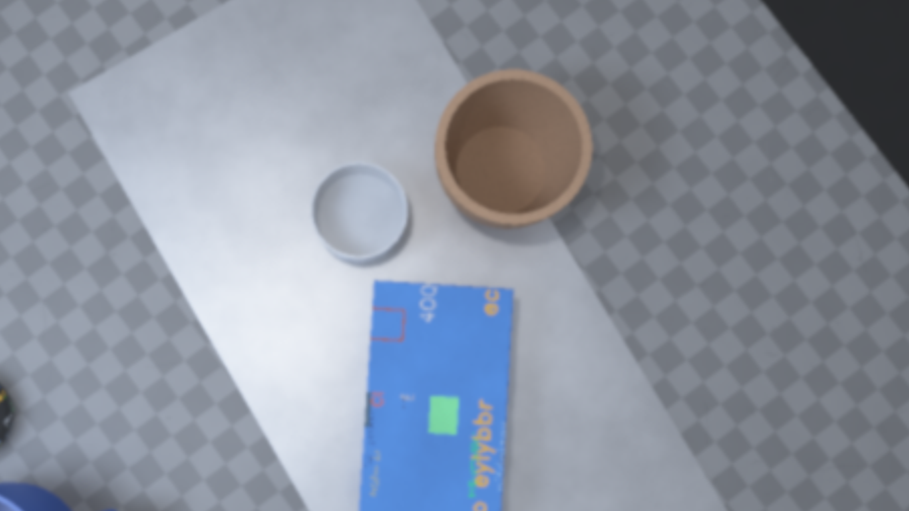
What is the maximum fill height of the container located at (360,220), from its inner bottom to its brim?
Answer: 2.1 centimeters
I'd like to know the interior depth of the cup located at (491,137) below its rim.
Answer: 5.3 centimeters
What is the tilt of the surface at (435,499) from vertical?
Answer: 90 deg
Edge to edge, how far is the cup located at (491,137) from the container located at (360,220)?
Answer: 2.1 centimeters
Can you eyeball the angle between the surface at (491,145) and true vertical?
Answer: 90 deg
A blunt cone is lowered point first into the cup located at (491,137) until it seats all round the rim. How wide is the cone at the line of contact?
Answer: 7.1 centimeters
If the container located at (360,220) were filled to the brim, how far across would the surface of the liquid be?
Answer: 5.1 centimeters
